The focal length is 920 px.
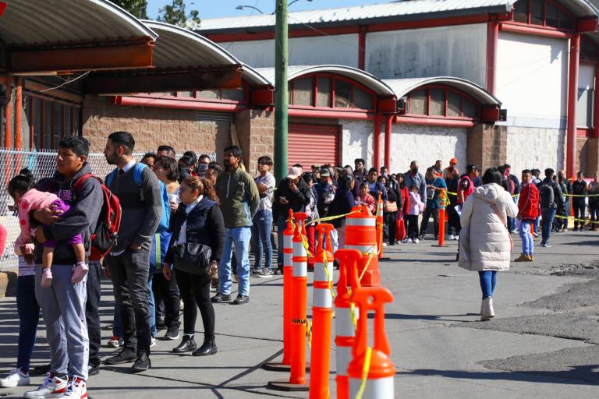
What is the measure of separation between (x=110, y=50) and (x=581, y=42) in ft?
85.8

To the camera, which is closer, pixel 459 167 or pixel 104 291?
pixel 104 291

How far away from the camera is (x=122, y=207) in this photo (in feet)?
26.6

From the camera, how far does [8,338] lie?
9.28 m

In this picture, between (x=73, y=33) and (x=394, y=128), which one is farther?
(x=394, y=128)

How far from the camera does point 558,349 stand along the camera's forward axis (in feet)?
29.0

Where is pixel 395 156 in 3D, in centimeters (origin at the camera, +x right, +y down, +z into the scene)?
(308, -138, 2939)

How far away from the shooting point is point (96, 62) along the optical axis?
1544 centimetres

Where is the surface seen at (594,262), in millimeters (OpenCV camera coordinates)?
(5494, 1169, 17109)

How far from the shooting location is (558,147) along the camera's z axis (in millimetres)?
34844

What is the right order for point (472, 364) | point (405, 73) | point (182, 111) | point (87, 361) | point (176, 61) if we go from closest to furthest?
point (87, 361)
point (472, 364)
point (176, 61)
point (182, 111)
point (405, 73)

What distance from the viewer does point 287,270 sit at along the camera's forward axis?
311 inches

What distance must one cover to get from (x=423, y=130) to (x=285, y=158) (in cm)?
1342

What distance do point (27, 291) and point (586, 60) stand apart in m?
32.9

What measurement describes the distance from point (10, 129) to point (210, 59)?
413 cm

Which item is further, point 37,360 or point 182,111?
point 182,111

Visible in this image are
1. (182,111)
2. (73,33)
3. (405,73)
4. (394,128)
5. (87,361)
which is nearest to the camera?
(87,361)

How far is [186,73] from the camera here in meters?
18.8

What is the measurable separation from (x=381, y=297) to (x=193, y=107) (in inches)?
769

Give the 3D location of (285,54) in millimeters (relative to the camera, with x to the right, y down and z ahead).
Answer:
(-269, -2712, 17141)

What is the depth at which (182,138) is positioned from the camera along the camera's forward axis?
901 inches

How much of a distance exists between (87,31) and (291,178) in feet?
13.8

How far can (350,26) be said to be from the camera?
35469 mm
